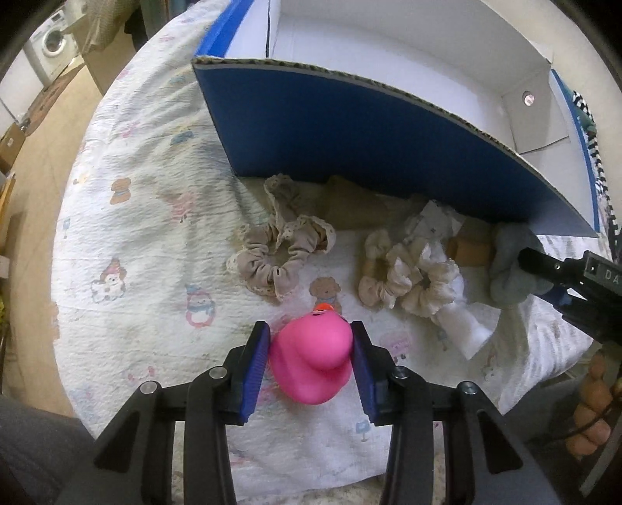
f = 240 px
1. camera to point (181, 143) distance pls
Measure in mm. Number only.
147
2. Estimate the distance from the camera to point (241, 361). Measure in mm. Number only.
86
3. Judge whether point (436, 194) lies more than 200 millimetres away from the camera. (Y/N)
N
4. how far is it point (379, 126) to point (238, 86)
Measure in mm. Number only.
53
5. Is point (336, 468) less than 300 millimetres away from where the picture was taken? (Y/N)
Y
6. Which is at less depth: point (268, 231) or point (379, 126)?
point (379, 126)
